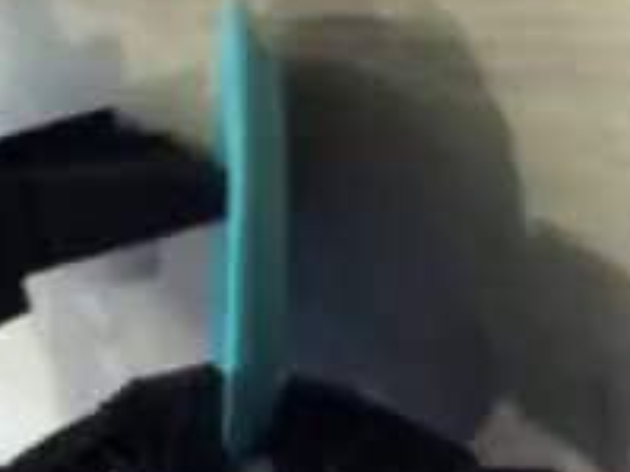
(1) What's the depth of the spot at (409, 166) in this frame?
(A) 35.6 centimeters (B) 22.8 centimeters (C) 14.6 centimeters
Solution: B
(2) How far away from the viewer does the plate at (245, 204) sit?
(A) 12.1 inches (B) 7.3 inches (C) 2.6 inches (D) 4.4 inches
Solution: B
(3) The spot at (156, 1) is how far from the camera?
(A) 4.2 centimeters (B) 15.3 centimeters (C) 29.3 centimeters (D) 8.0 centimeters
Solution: C
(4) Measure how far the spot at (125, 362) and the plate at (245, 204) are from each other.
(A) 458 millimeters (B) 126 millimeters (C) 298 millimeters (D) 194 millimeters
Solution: D
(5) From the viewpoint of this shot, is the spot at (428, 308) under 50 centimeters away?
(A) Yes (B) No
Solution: A
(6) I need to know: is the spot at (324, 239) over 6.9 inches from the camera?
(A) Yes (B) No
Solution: A
